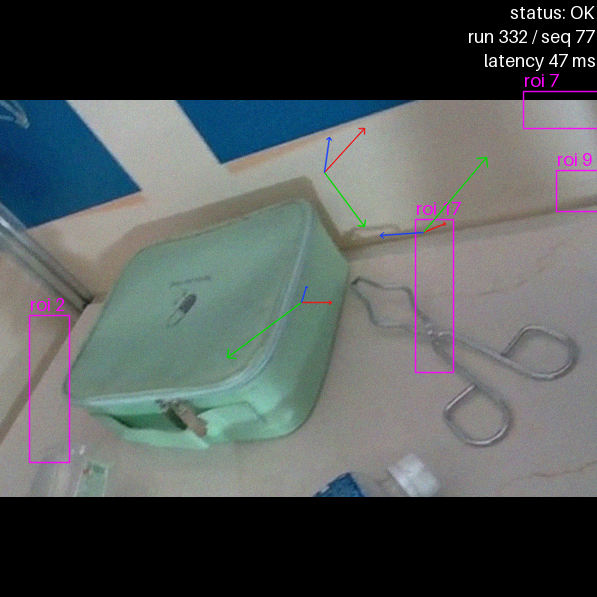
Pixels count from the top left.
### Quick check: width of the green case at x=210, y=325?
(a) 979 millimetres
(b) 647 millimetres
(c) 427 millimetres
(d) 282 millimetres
d

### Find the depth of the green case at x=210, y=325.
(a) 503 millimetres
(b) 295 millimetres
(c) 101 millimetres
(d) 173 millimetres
a

